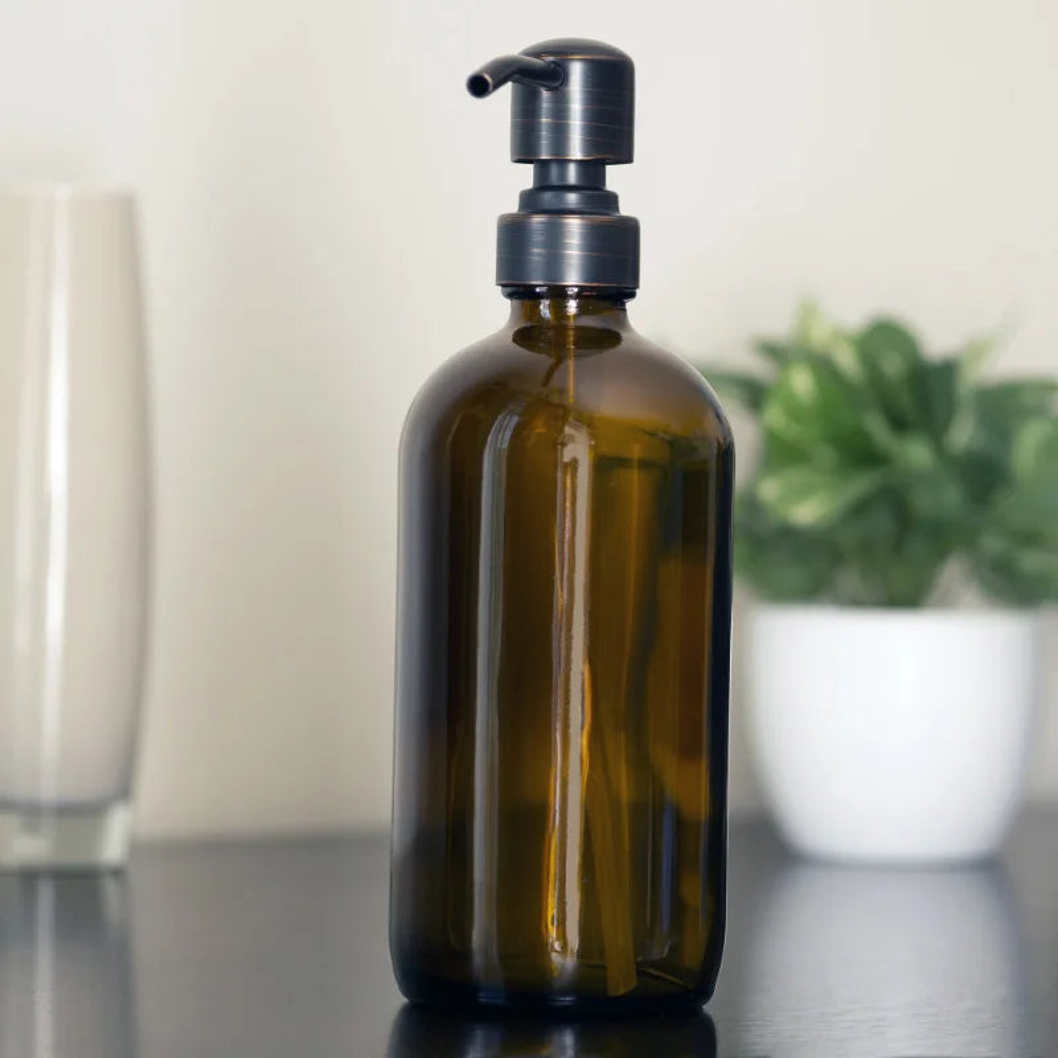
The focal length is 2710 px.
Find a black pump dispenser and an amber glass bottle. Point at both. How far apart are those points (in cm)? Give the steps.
Black pump dispenser: pixel (568, 164), depth ≈ 61.1 cm
Amber glass bottle: pixel (562, 616), depth ≈ 60.2 cm
Gap in the image plane ≈ 10.2 cm
Depth gap = 61.1 − 60.2 = 0.9 cm
Straight-line distance = √(gap in the image plane² + depth gap²) = √(10.2² + 0.9²) = 10.2 cm
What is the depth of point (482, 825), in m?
0.605
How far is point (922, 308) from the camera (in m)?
0.982
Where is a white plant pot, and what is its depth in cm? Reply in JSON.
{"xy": [893, 728], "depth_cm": 83.8}
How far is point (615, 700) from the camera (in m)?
0.606
